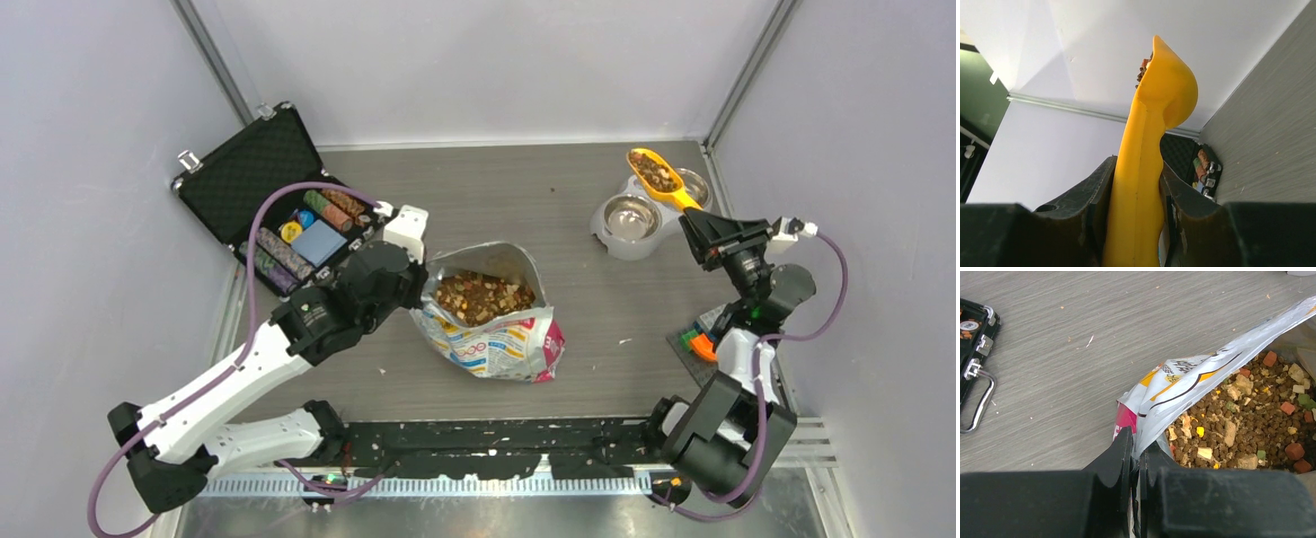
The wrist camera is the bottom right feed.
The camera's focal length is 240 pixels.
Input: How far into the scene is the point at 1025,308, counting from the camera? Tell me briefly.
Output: The point at 1025,308 sits about 42.1 centimetres away.
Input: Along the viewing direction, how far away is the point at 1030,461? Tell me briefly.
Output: Somewhere near 37.6 centimetres.
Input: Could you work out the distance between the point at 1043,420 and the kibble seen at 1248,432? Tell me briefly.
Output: Approximately 31.9 centimetres.
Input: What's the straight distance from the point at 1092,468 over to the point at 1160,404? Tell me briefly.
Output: The distance is about 4.7 centimetres.
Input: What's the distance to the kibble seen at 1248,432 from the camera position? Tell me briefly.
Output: It's 35.5 centimetres away.
